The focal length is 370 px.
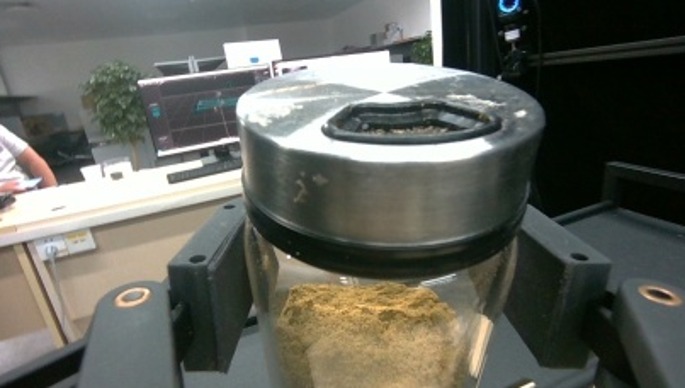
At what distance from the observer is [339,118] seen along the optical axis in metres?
0.07

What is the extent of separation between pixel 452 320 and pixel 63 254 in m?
1.58

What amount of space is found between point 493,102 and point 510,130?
11 millimetres

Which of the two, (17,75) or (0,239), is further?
(17,75)

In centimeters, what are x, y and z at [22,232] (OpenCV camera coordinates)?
(-106.0, 12.7, 121.1)

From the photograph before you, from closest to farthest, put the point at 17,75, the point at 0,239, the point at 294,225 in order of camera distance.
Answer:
the point at 294,225, the point at 0,239, the point at 17,75

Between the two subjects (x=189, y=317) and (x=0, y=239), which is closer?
(x=189, y=317)

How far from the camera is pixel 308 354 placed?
73mm

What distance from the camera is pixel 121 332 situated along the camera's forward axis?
57mm

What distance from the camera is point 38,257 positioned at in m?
1.26

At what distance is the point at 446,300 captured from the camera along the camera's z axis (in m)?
0.07

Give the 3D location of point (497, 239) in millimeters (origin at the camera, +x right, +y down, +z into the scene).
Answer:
(27, 8, 64)

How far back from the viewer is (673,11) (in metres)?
0.89

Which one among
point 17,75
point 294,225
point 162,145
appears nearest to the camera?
point 294,225

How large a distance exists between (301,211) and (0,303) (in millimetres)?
1701

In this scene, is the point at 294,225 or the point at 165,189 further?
the point at 165,189

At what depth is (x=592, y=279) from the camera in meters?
0.07

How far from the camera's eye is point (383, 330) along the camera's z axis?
66 millimetres

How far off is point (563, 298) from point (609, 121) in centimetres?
125.3

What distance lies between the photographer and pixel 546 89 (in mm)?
1218

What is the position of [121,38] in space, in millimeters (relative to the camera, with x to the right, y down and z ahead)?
(-2596, -1828, 4276)

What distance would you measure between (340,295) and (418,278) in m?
0.01

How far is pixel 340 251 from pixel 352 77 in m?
0.04
